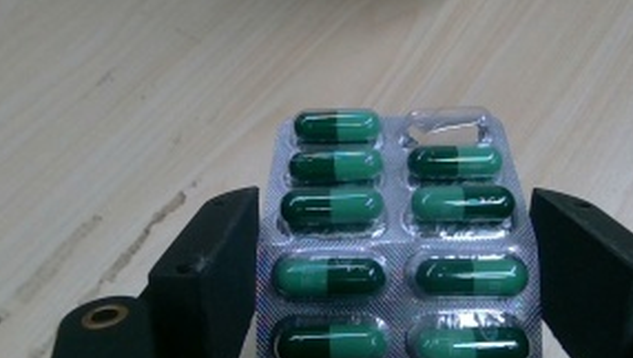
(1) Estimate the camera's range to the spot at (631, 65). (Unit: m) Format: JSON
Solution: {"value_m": 0.221}
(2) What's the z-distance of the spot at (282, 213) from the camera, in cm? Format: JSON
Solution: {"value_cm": 9.0}
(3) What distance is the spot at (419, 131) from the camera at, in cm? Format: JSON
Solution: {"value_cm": 10.1}
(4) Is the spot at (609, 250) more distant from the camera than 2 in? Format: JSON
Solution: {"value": true}
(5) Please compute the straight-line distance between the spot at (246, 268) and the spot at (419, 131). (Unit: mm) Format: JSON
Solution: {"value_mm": 45}
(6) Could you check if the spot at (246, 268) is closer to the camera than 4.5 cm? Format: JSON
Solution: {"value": false}
